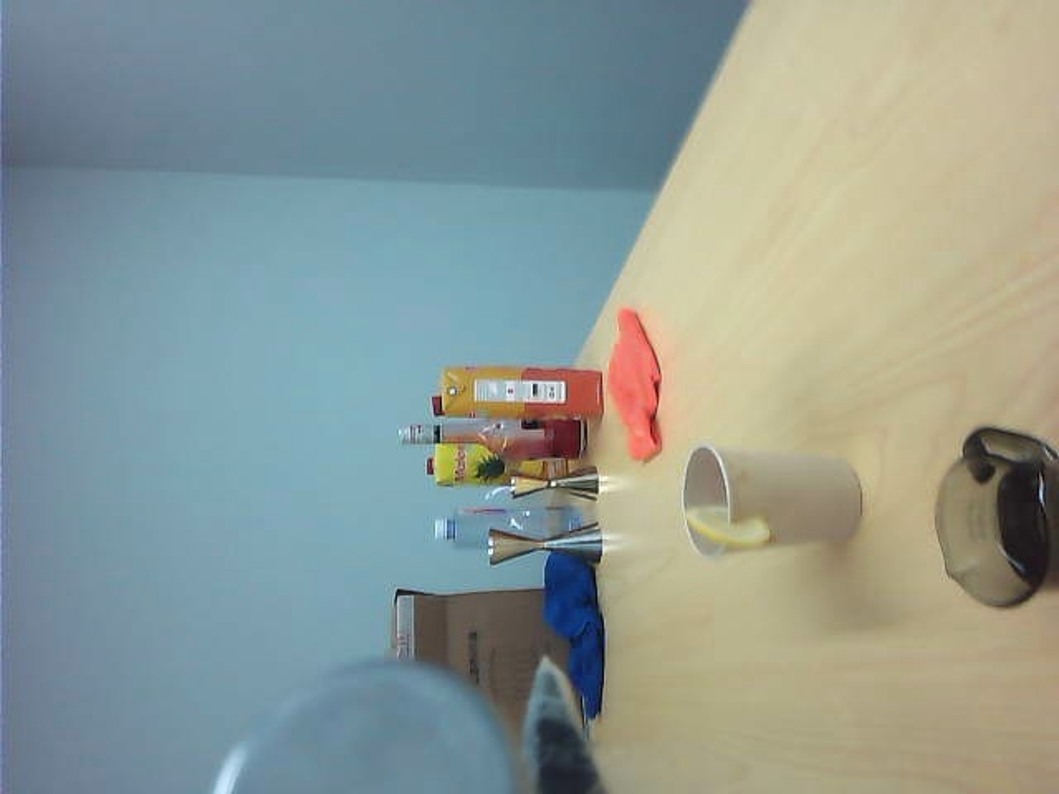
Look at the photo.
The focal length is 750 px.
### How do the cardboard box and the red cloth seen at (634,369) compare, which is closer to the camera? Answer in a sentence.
Depth-wise, of the cardboard box and the red cloth seen at (634,369), the nearer is the red cloth.

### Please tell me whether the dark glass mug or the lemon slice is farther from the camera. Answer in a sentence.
When the dark glass mug and the lemon slice are compared by camera distance, the farther is the lemon slice.

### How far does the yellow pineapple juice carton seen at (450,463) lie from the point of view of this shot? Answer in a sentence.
Measured from the camera, the yellow pineapple juice carton seen at (450,463) is 129.7cm away.

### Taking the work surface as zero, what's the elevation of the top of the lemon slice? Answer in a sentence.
Measured up from the work surface, the highest point of the lemon slice is at 11.4cm.

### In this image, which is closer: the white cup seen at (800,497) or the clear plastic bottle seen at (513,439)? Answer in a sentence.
Measured from the camera, the closer of the white cup seen at (800,497) and the clear plastic bottle seen at (513,439) is the white cup.

